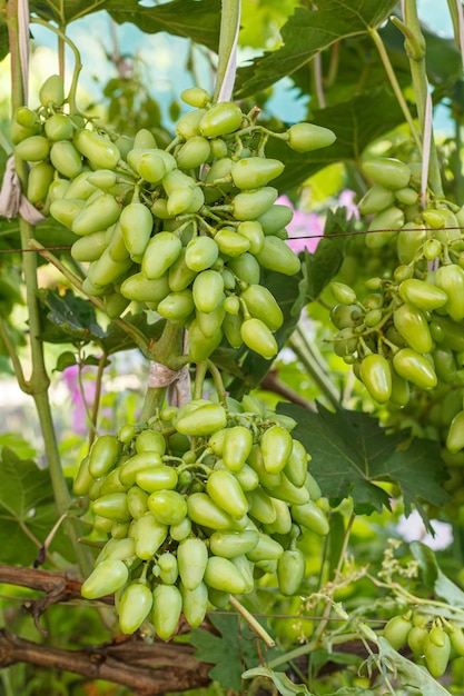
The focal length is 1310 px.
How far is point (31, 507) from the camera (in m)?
0.98
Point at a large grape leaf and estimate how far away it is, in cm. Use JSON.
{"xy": [367, 459], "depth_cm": 93.7}
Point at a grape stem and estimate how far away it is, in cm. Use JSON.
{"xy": [92, 299], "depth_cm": 75.4}
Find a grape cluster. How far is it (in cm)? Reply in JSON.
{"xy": [171, 214], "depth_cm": 63.6}
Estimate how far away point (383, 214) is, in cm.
78.5
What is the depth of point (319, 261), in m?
0.93
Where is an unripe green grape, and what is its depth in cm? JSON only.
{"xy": [309, 137], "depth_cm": 69.1}
